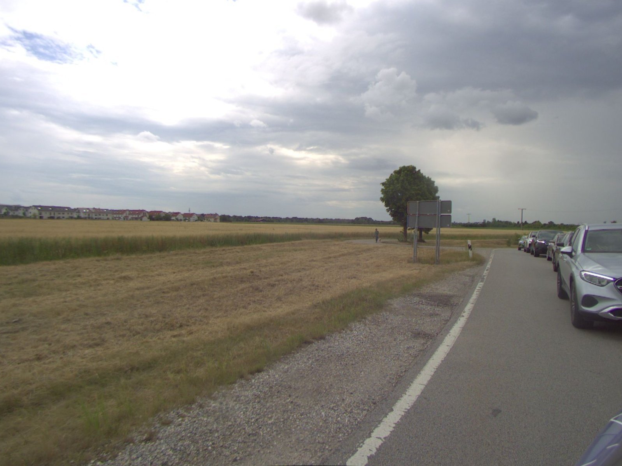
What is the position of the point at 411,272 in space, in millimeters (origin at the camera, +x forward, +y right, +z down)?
(13538, 3524, 1333)

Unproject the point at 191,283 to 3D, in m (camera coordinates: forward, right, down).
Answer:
(10.34, -3.19, 1.29)

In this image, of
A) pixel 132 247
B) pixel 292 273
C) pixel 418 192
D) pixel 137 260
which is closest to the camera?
pixel 292 273

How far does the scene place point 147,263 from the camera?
1448cm

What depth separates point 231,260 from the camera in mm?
16910

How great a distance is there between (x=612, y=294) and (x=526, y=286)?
4.86 m

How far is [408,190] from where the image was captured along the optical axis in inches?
1626

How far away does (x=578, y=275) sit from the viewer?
229 inches

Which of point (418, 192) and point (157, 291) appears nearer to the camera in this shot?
point (157, 291)

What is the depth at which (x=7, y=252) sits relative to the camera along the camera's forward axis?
14400 millimetres

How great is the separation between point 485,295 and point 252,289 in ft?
17.8

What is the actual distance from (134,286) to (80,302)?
2318 mm

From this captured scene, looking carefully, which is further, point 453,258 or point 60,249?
point 453,258

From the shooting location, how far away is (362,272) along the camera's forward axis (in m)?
13.3

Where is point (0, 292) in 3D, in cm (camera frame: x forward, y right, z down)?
(854, -684, 127)

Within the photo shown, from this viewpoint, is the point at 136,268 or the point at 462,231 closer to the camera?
the point at 136,268

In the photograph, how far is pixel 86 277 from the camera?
1081 centimetres

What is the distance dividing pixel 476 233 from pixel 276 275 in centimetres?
6382

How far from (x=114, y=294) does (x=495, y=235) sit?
69654 mm

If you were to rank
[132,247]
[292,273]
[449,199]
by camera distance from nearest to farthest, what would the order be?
[292,273], [449,199], [132,247]

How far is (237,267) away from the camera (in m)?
14.4

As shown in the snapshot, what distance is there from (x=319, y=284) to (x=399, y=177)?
3347 cm

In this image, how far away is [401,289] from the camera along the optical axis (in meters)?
9.43
